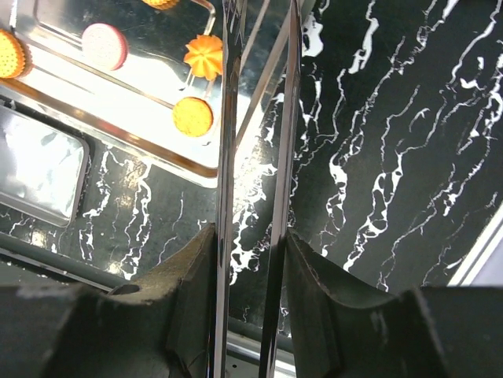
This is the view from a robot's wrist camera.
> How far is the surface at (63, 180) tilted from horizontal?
1°
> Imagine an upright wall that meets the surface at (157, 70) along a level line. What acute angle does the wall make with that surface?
89°
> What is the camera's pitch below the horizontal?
71°
